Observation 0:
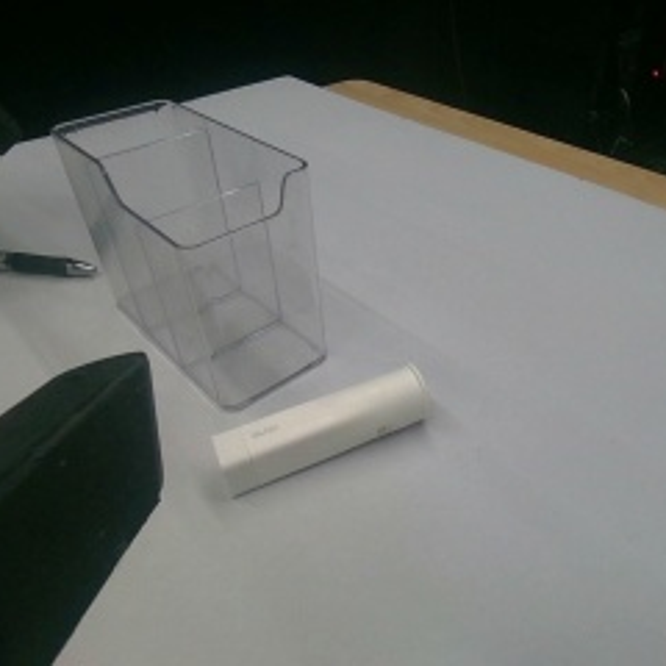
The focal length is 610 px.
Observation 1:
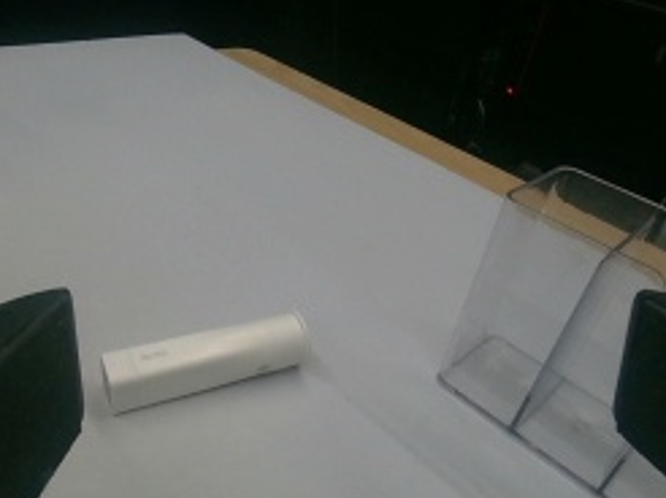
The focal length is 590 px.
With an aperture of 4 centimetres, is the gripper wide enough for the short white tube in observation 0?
Yes.
